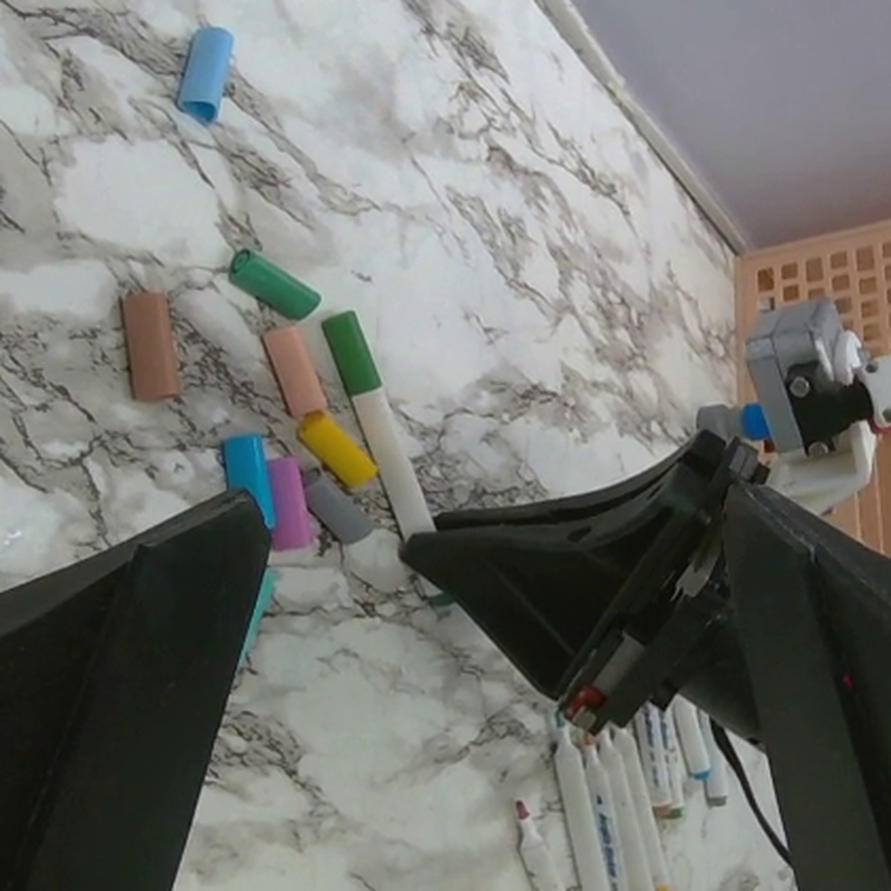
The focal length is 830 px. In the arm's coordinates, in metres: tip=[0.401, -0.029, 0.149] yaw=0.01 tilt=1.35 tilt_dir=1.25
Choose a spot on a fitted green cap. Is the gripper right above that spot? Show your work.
Fitted green cap: pixel (343, 331)
Where the gripper would land: (83, 555)
Error right in the picture ~ 0.081 m
Error up in the picture ~ 0.089 m
Picture right, in the arm's axes = (cos(yaw), sin(yaw)) = (cos(0.01), sin(0.01)) = (1.000, 0.010)
Picture up, in the arm's axes = (-sin(yaw), cos(yaw)) = (-0.010, 1.000)
Move = error right * picture right + error up * picture up = 0.081 * (1.000, 0.010) + 0.089 * (-0.010, 1.000) = (0.080, 0.090) m
Goal = tip + move = (0.401, -0.029) + (0.080, 0.090) = (0.481, 0.061) m
Length of the move = sqrt(0.080**2 + 0.090**2) = 0.120 m
Lined up (within 0.02 m)? 0.120 >= 0.02, so no
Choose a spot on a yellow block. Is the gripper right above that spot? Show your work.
Yellow block: pixel (335, 447)
Where the gripper would land: (83, 555)
Error right in the picture ~ 0.078 m
Error up in the picture ~ 0.044 m
Picture right, in the arm's axes = (cos(yaw), sin(yaw)) = (cos(0.01), sin(0.01)) = (1.000, 0.010)
Picture up, in the arm's axes = (-sin(yaw), cos(yaw)) = (-0.010, 1.000)
Move = error right * picture right + error up * picture up = 0.078 * (1.000, 0.010) + 0.044 * (-0.010, 1.000) = (0.078, 0.045) m
Goal = tip + move = (0.401, -0.029) + (0.078, 0.045) = (0.479, 0.016) m
Length of the move = sqrt(0.078**2 + 0.045**2) = 0.090 m
Lined up (within 0.02 m)? 0.090 >= 0.02, so no
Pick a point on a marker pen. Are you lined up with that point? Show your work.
Marker pen: pixel (532, 839)
Where the gripper would land: (83, 555)
Error right in the picture ~ 0.213 m
Error up in the picture ~ -0.101 m
Picture right, in the arm's axes = (cos(yaw), sin(yaw)) = (cos(0.01), sin(0.01)) = (1.000, 0.010)
Picture up, in the arm's axes = (-sin(yaw), cos(yaw)) = (-0.010, 1.000)
Move = error right * picture right + error up * picture up = 0.213 * (1.000, 0.010) + (-0.101) * (-0.010, 1.000) = (0.214, -0.099) m
Goal = tip + move = (0.401, -0.029) + (0.214, -0.099) = (0.615, -0.128) m
Length of the move = sqrt(0.214**2 + (-0.099)**2) = 0.236 m
Lined up (within 0.02 m)? 0.236 >= 0.02, so no
